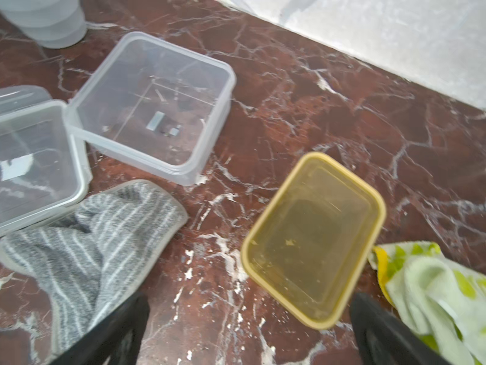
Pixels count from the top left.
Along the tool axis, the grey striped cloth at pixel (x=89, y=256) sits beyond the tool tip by 9.8 centimetres.
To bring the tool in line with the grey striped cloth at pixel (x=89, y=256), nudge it left.
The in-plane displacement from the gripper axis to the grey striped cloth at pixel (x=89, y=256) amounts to 16.8 centimetres to the left and 7.3 centimetres down.
